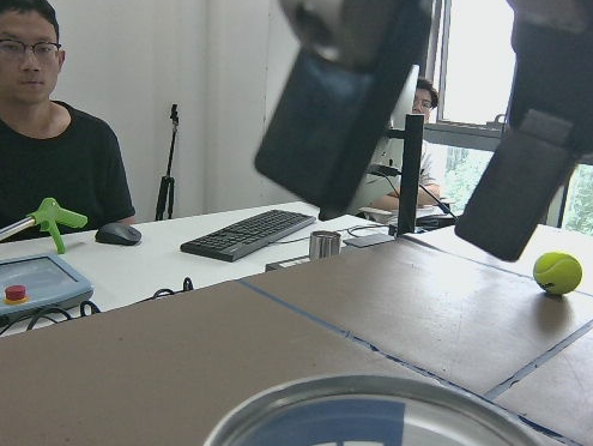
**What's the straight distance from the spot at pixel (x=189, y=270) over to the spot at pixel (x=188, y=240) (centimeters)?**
~21.8 cm

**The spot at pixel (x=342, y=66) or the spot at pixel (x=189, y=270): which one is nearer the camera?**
the spot at pixel (x=342, y=66)

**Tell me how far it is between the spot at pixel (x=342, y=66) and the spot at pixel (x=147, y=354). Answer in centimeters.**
~49.6 cm

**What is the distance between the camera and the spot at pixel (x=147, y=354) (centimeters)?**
~59.6 cm

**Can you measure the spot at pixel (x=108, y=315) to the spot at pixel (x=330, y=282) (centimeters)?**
~32.1 cm

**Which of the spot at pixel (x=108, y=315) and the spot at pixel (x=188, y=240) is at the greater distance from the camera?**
the spot at pixel (x=188, y=240)

